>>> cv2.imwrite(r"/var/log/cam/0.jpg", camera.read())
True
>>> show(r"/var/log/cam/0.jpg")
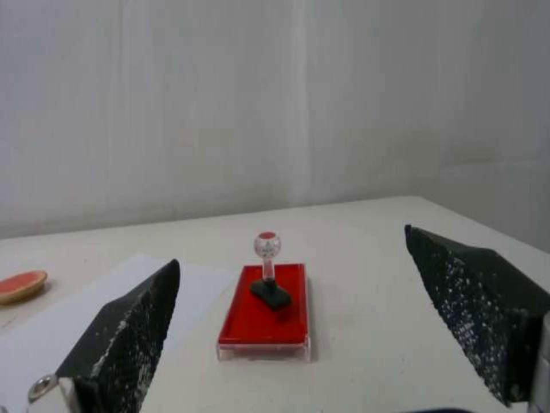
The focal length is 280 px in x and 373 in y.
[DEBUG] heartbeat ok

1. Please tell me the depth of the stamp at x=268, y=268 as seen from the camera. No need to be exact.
~31 centimetres
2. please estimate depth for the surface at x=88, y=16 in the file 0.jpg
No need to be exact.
~59 centimetres
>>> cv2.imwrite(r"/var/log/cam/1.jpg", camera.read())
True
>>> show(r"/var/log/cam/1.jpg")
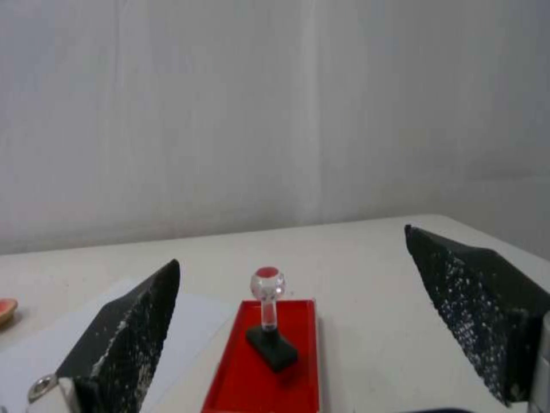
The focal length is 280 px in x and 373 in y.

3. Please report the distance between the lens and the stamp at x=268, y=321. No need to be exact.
~25 centimetres
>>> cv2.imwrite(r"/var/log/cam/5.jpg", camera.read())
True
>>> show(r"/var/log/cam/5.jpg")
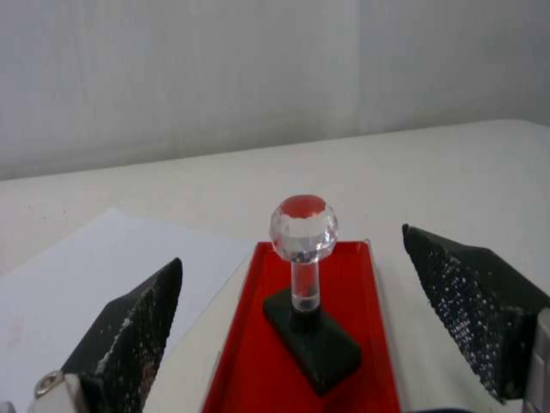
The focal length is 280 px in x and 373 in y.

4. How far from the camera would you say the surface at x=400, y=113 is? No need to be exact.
~48 centimetres
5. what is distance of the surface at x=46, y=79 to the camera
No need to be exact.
~47 centimetres
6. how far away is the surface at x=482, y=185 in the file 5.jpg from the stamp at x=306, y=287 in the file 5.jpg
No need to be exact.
~26 centimetres
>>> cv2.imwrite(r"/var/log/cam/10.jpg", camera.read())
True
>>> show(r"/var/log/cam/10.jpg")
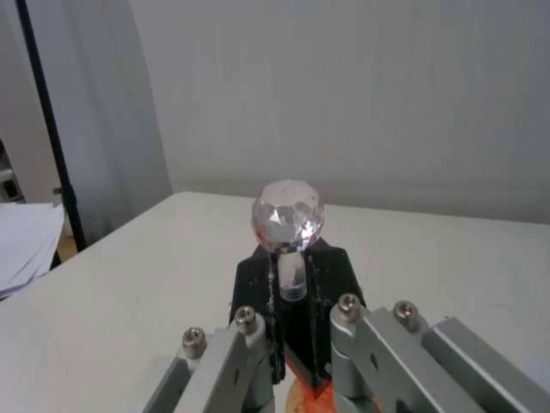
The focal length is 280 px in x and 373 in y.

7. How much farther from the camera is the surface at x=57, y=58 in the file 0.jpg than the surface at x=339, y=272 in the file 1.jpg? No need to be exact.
18 centimetres
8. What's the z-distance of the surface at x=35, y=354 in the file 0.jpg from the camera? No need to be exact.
~28 centimetres
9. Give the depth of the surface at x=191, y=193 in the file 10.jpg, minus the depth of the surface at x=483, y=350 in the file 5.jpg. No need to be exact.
48 centimetres
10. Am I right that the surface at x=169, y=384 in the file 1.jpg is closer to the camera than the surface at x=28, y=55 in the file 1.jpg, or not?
yes
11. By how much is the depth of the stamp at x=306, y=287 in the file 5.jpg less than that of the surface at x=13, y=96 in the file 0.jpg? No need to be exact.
45 centimetres
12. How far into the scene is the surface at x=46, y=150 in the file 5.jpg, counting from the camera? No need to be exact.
~51 centimetres
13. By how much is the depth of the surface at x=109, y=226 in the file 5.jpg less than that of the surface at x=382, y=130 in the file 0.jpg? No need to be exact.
37 centimetres
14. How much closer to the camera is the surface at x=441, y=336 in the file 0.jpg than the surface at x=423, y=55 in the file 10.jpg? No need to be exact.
4 centimetres
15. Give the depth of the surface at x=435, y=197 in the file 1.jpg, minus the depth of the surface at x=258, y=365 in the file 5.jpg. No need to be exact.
47 centimetres
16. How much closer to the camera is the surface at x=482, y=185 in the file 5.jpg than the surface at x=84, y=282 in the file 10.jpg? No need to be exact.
6 centimetres
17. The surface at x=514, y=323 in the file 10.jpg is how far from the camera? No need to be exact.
~22 centimetres
